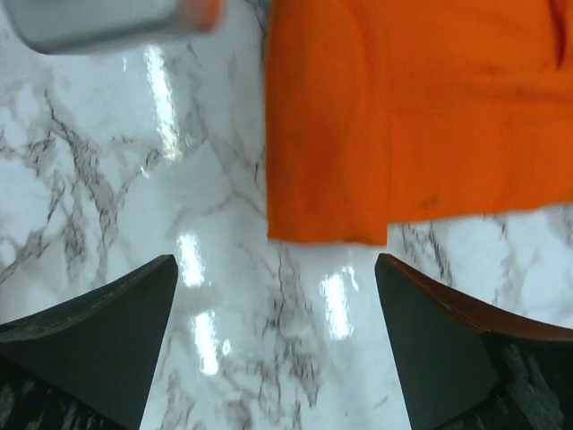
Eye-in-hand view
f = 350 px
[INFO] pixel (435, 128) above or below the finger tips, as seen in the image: above
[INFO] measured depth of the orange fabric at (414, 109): 227mm
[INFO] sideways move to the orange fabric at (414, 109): 89mm to the right
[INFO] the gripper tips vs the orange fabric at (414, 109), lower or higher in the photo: lower
